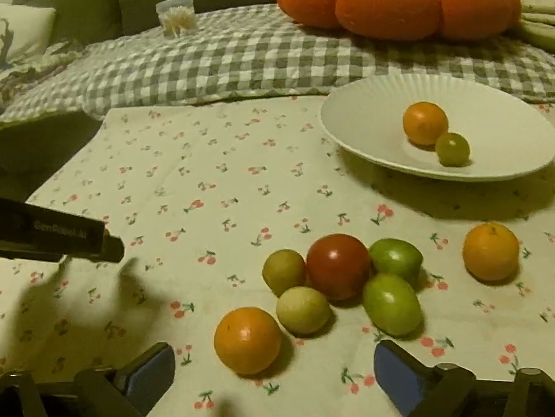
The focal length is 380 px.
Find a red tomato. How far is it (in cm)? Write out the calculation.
Location: (336, 258)
Endpoints: (338, 233), (338, 300)
Apparent size = 300 - 233 = 67 px
Physical size ≈ 3.7 cm
Distance = focal length × physical size / apparent size = 380 × 3.7 / 67 = 21.0 cm
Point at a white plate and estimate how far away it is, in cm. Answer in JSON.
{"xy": [513, 141], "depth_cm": 28.3}
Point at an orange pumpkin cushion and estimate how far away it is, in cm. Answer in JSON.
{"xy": [376, 0], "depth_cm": 36.3}
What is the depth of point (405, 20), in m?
0.368
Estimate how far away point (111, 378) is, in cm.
9.3
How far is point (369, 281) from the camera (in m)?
0.201
